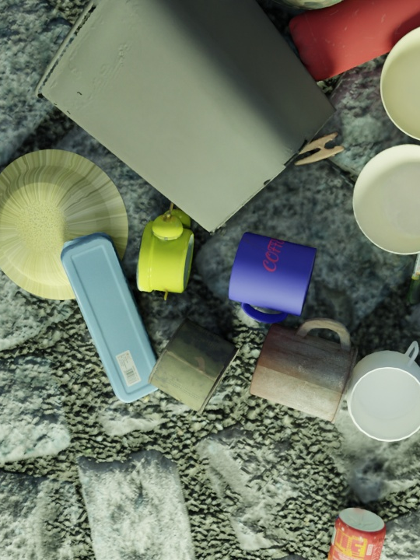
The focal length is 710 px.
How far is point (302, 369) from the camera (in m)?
0.767
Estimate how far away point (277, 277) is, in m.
0.783
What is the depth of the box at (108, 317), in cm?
86.1
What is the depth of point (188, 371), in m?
0.802
